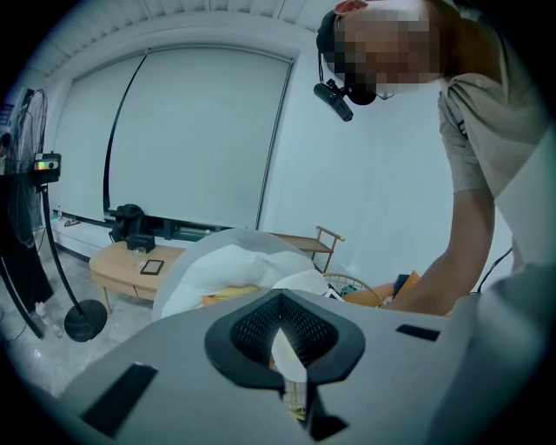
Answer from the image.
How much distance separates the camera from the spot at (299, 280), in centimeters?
41.6 cm or so.
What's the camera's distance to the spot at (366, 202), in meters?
1.276 m, roughly.
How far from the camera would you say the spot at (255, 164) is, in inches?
I'd estimate 44.2 in.
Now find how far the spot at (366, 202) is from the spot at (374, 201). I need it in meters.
I'd say 0.106 m.
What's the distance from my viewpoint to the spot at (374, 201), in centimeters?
It's about 117.9 cm away.
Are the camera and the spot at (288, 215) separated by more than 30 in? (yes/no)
yes
